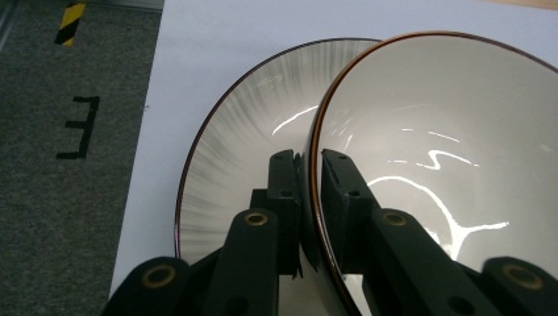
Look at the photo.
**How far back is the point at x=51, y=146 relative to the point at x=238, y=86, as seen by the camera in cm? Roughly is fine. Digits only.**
63

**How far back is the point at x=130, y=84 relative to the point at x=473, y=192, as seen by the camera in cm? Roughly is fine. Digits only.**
74

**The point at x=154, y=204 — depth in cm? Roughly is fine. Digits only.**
13

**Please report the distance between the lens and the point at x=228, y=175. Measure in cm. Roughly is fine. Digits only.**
13

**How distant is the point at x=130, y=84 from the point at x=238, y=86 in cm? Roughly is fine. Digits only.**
88

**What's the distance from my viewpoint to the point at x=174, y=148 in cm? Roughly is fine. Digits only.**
14

